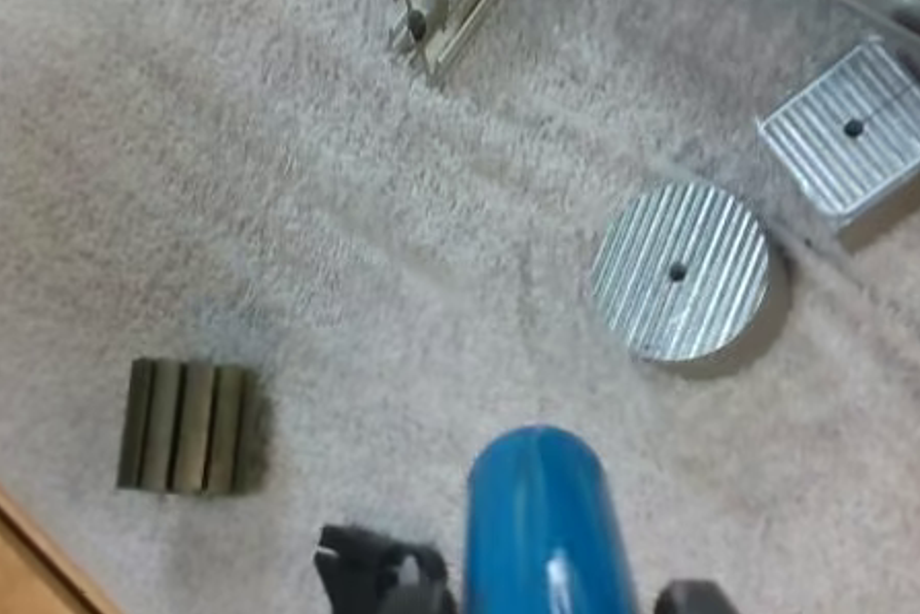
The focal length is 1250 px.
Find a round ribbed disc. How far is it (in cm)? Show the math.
Pixel: (688, 275)
Opposite edges: (620, 336), (749, 208)
Span in pixels = √((749 − 620)² + (336 − 208)²) = 182 px
Actual span ≈ 4.8 cm
Distance from the camera = focal length × actual span ÷ span in pixels = 1250 × 4.8 ÷ 182 = 33.0 cm
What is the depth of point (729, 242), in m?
0.333
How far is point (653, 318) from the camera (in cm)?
33.8
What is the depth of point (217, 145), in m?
0.448
